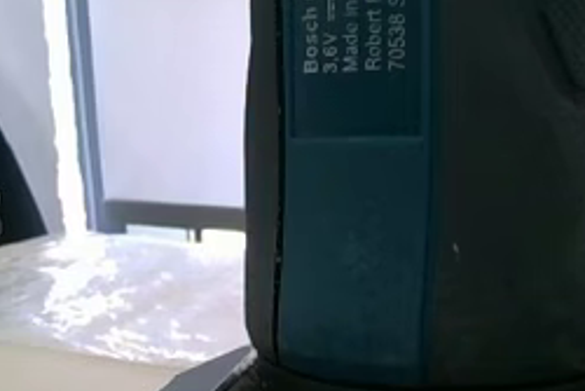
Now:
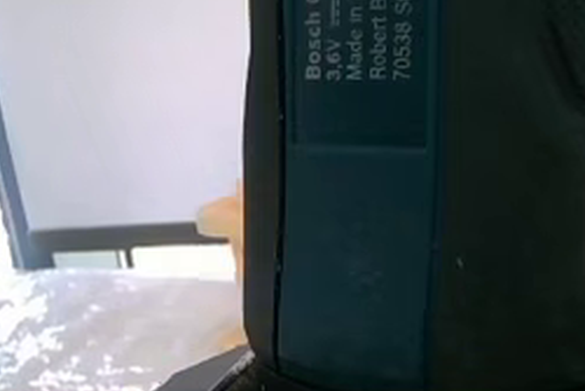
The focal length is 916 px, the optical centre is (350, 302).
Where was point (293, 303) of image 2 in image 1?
on the gripper
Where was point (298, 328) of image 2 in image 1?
on the gripper
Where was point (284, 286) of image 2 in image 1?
on the gripper
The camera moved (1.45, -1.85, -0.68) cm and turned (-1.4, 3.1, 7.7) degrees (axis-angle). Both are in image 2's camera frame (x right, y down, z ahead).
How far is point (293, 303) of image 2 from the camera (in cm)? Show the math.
Same point in image 1: it moves with the camera, so can't triangulate
Estimated depth: about 8.0 cm
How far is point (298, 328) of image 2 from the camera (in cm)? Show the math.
Same point in image 1: it moves with the camera, so can't triangulate
Estimated depth: about 8.0 cm
